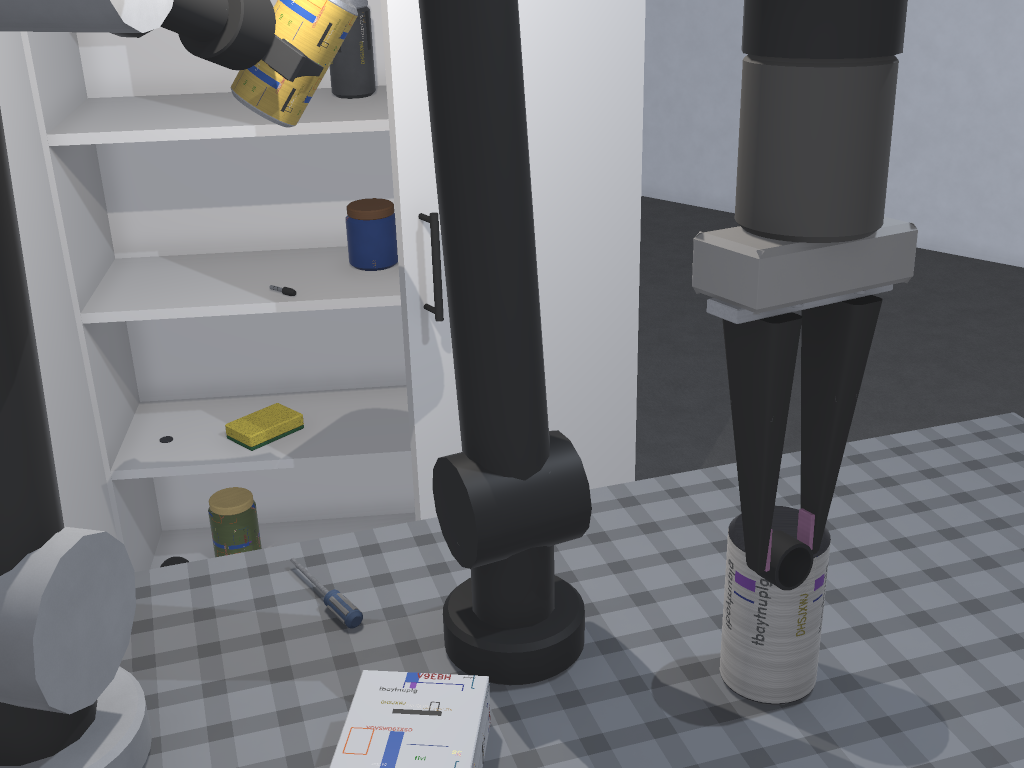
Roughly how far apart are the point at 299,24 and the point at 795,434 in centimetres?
170.0

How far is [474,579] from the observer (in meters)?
0.835

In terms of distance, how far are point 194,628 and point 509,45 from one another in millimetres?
493

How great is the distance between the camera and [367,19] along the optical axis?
5.735 ft

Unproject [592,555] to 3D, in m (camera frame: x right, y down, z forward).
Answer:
(0.066, 0.141, 0.977)

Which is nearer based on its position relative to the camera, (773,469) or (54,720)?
(773,469)

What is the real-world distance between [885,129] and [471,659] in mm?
506

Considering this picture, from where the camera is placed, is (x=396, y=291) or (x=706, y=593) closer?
(x=706, y=593)

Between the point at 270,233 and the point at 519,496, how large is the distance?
50.34 inches

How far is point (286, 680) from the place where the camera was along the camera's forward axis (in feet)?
2.760

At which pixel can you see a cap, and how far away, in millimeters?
(788, 561), 544 millimeters

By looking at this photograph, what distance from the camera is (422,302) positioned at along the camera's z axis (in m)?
1.536

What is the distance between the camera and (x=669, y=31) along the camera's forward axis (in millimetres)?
3838

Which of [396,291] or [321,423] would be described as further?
[321,423]

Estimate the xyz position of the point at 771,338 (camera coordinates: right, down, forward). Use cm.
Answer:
(10.2, -1.8, 46.8)

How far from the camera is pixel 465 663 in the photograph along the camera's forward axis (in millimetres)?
834

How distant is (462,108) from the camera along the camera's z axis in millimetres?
711

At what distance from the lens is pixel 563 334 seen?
1711 millimetres
